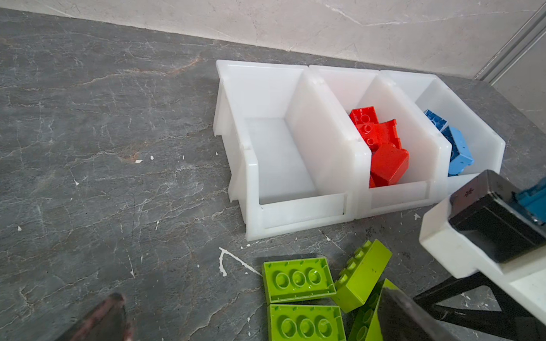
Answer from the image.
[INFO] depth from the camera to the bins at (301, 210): 0.250 meters
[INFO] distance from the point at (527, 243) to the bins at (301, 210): 0.151 meters
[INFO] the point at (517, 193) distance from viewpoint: 0.139 meters
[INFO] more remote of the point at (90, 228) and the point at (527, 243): the point at (90, 228)
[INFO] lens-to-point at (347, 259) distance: 0.283 meters
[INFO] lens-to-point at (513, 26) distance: 0.663 meters
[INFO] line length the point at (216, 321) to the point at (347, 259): 0.145 meters
